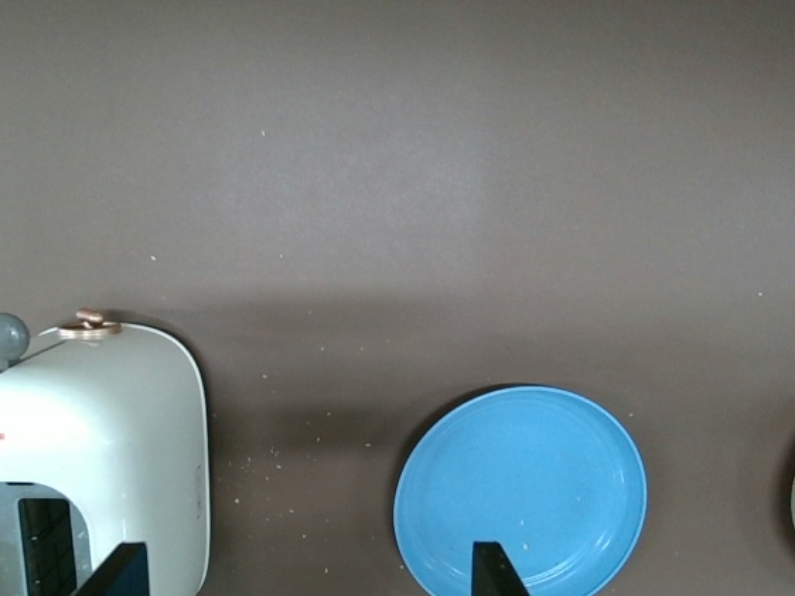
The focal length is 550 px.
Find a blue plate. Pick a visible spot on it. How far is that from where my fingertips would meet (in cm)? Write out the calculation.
Where the fingertips would meet: at (312, 553), depth ≈ 16.4 cm
Blue plate: at (532, 470), depth ≈ 43.8 cm
Forward = object depth - fingertip depth = 43.8 - 16.4 = 27.4 cm
Right of the fingertips ≈ 15.9 cm
Down from the fingertips ≈ 3.8 cm
Total distance = √(forward² + right² + down²) = √(27.4² + 15.9² + 3.8²) = 31.9 cm
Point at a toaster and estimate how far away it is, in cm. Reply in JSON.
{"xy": [70, 431], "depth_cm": 26.0}
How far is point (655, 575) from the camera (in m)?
0.47
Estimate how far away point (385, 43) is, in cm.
38.0
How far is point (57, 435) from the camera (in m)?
0.26
